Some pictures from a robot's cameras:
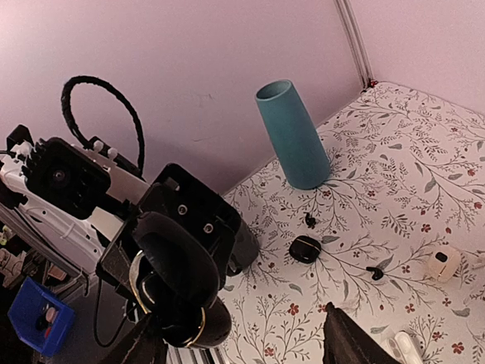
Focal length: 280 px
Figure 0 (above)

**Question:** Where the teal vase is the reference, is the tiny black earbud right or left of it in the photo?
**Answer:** right

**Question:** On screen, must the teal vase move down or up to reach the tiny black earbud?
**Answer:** down

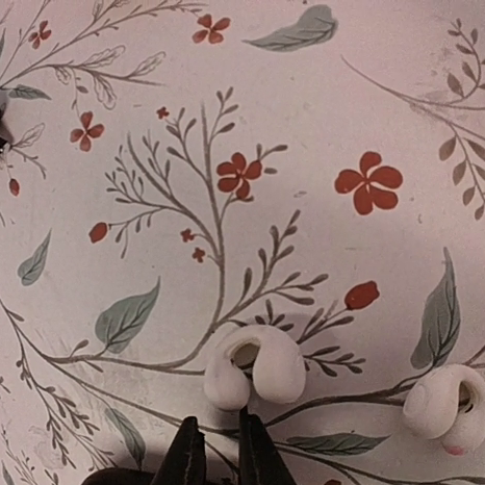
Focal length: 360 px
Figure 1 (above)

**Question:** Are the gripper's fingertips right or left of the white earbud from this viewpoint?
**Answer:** left

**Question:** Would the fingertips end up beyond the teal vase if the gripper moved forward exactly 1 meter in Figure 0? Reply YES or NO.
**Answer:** YES

